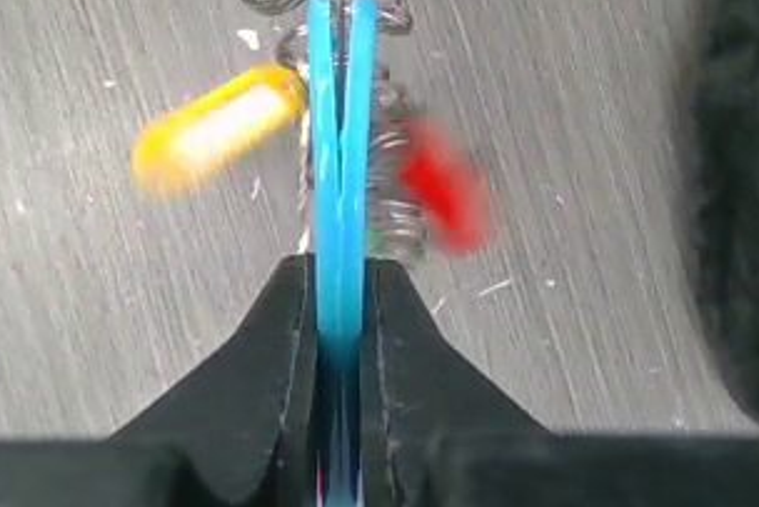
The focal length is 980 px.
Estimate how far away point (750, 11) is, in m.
0.389
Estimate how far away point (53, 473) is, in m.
0.034
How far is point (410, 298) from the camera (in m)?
0.124
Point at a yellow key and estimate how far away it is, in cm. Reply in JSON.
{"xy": [205, 136], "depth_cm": 23.9}
